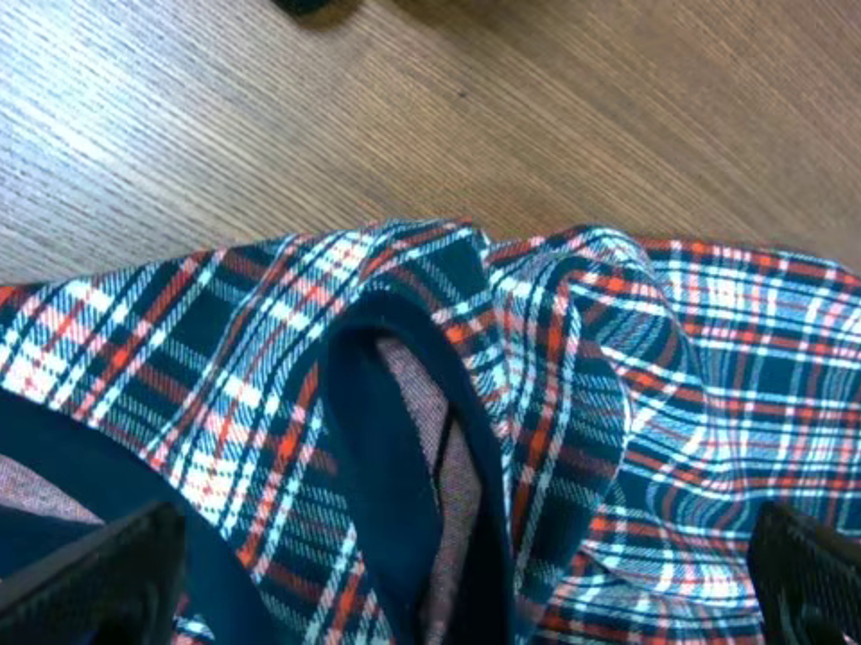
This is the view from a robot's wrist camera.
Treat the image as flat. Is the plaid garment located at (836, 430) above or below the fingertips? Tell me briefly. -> The plaid garment located at (836, 430) appears above the fingertips in the image.
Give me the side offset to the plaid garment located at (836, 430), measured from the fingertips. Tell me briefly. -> Roughly 20.2 cm to the right.
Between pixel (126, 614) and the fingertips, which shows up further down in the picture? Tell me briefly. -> In the picture, pixel (126, 614) appears further down.
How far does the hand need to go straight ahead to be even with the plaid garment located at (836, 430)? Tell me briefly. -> The plaid garment located at (836, 430): 19.2 cm.
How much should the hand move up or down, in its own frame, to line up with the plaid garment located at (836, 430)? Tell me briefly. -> The gripper should go 12.2 cm down.
